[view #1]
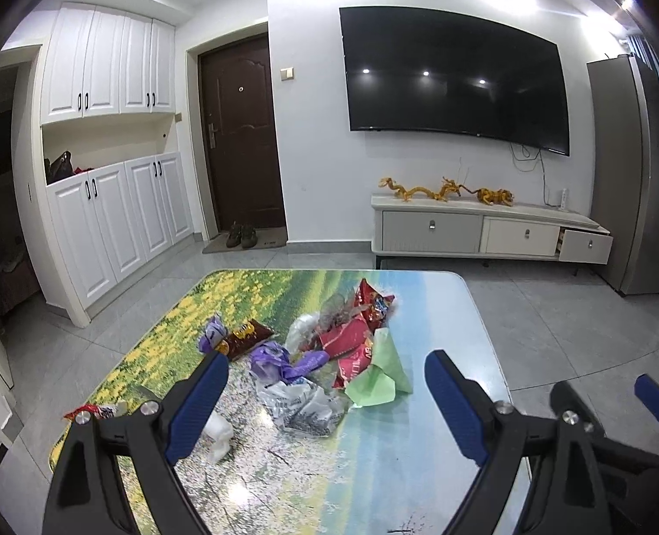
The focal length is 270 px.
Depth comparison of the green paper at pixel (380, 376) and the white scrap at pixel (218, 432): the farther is the green paper.
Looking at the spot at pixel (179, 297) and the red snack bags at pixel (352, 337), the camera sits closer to the red snack bags at pixel (352, 337).
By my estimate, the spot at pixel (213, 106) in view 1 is 208.1 cm from the camera.
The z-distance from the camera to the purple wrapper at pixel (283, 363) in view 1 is 29.1 cm.
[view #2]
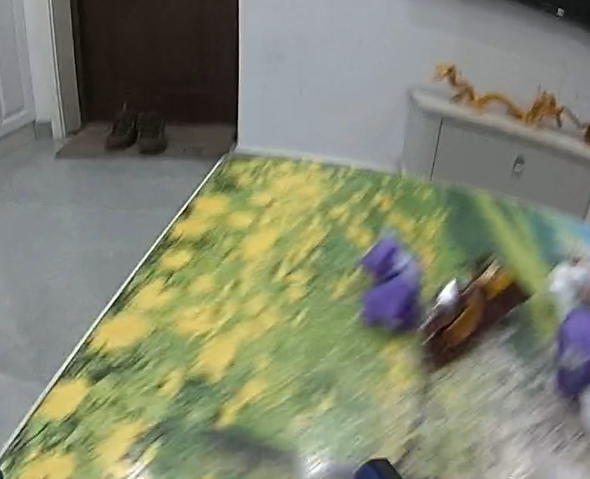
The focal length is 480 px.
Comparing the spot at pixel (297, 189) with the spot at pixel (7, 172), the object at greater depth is the spot at pixel (7, 172).
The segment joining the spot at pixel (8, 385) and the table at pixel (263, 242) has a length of 71.0 cm.
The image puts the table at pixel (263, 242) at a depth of 34.8 cm.
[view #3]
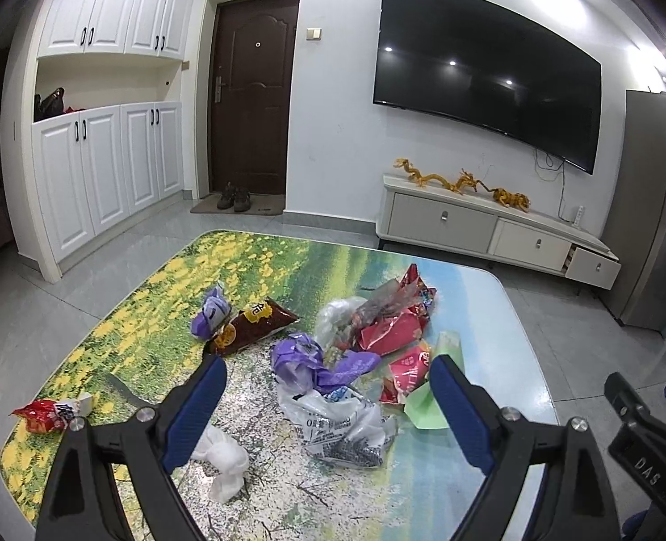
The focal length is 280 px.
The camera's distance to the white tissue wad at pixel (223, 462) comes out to 14.3 cm.
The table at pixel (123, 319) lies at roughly 28.3 cm from the camera.
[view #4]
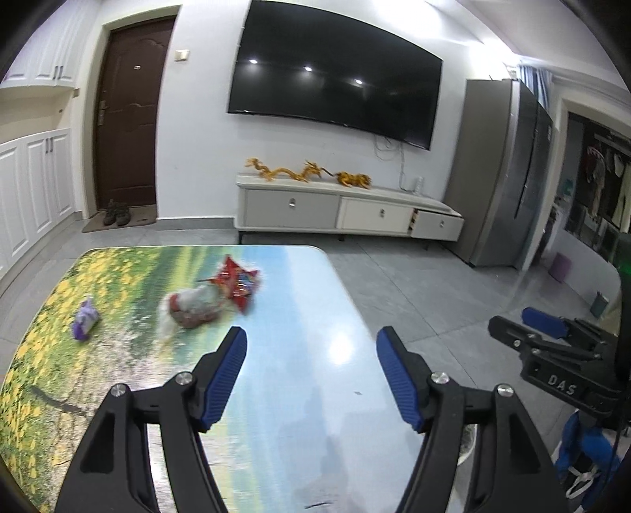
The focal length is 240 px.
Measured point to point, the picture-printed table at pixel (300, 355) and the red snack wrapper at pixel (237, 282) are 14.5 cm apart.
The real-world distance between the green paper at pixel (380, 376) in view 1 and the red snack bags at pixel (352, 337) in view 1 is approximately 7.9 cm.
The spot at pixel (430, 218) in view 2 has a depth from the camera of 42.7 cm.
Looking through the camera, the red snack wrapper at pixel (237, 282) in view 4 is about 35.0 cm away.
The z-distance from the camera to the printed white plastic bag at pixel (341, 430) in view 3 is 17.5 cm.
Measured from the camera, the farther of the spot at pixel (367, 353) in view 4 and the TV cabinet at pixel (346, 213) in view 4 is the TV cabinet at pixel (346, 213) in view 4.
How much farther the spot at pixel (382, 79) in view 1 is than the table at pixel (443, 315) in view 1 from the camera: 84.0 cm.
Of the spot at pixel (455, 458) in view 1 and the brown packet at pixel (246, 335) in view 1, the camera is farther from the brown packet at pixel (246, 335) in view 1.
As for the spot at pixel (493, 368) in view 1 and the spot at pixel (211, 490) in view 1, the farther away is the spot at pixel (493, 368) in view 1.
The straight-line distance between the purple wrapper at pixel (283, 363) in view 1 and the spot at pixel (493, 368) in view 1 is 27.0 cm.
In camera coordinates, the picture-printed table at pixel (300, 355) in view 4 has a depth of 28.6 cm.
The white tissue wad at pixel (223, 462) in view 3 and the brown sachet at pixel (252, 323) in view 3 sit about 14.8 cm from each other.
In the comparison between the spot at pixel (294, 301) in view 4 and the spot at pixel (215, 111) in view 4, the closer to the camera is the spot at pixel (294, 301) in view 4.
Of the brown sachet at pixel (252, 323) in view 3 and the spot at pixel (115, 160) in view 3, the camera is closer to the brown sachet at pixel (252, 323) in view 3.
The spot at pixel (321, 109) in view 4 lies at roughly 133.8 cm from the camera.
